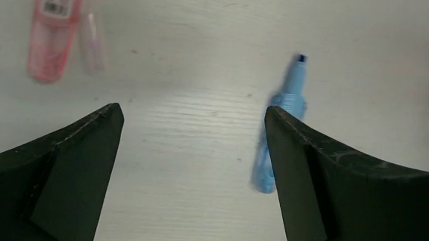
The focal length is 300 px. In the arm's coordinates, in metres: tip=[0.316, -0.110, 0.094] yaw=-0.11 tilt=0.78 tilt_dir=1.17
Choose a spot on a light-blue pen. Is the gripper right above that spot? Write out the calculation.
Light-blue pen: at (288, 93)
Where the gripper would land: (169, 87)
Offset right in the picture ≈ 0.092 m
Offset up in the picture ≈ -0.008 m
Picture right, in the arm's axes = (cos(yaw), sin(yaw)) = (cos(-0.11), sin(-0.11)) = (0.994, -0.110)
Picture up, in the arm's axes = (-sin(yaw), cos(yaw)) = (0.110, 0.994)
Move = offset right × picture right + offset up × picture up = 0.092 × (0.994, -0.110) + (-0.008) × (0.110, 0.994) = (0.091, -0.018) m
Target = tip + move = (0.316, -0.110) + (0.091, -0.018) = (0.407, -0.128) m
Length of the move = √(0.091² + (-0.018)²) = 0.093 m
Lined up (within 0.02 m)? 0.093 ≥ 0.02, so no
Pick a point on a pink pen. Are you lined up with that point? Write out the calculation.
Pink pen: at (58, 15)
Where the gripper would land: (169, 87)
Offset right in the picture ≈ -0.071 m
Offset up in the picture ≈ 0.051 m
Picture right, in the arm's axes = (cos(yaw), sin(yaw)) = (cos(-0.11), sin(-0.11)) = (0.994, -0.110)
Picture up, in the arm's axes = (-sin(yaw), cos(yaw)) = (0.110, 0.994)
Move = offset right × picture right + offset up × picture up = -0.071 × (0.994, -0.110) + 0.051 × (0.110, 0.994) = (-0.065, 0.059) m
Target = tip + move = (0.316, -0.110) + (-0.065, 0.059) = (0.251, -0.051) m
Length of the move = √((-0.065)² + 0.059²) = 0.088 m
Lined up (within 0.02 m)? 0.088 ≥ 0.02, so no
